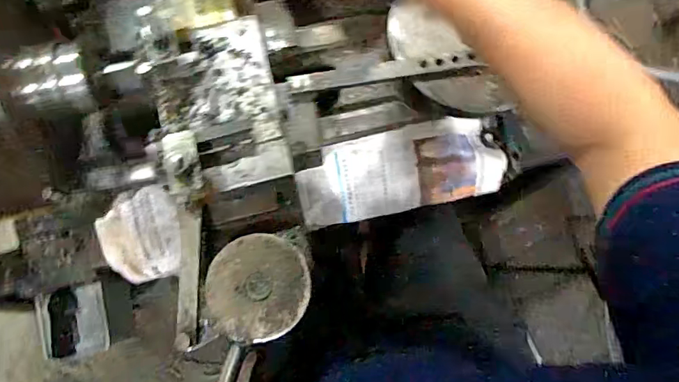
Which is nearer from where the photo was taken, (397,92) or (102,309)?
(397,92)

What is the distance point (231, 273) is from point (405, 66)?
298 mm

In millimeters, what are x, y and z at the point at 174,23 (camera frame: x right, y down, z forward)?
(-190, -193, 560)

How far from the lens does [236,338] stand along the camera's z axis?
45.8 centimetres

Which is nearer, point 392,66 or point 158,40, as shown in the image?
point 158,40

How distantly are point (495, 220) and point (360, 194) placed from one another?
621 millimetres

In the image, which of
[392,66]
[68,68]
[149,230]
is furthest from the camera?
[149,230]

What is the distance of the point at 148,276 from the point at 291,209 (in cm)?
29.1

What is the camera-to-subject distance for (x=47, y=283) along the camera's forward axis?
0.649 meters

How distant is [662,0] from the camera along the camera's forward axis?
1.712 meters

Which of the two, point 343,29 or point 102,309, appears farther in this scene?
point 102,309

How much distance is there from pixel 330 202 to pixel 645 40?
4.666 ft

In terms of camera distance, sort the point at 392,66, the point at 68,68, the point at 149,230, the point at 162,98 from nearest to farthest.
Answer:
the point at 68,68
the point at 162,98
the point at 392,66
the point at 149,230

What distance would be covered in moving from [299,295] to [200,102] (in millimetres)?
213

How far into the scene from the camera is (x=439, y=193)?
665 millimetres

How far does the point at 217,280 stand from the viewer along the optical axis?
47.0 cm

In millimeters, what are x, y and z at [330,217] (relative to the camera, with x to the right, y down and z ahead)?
(-12, 36, 661)

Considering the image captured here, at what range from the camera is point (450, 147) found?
2.154 feet

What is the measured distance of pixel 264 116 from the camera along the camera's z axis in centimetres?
48.2

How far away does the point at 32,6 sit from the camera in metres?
0.631

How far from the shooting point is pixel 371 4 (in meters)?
0.590

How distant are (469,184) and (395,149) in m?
0.117

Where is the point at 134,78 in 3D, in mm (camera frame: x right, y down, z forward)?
(-250, -138, 596)
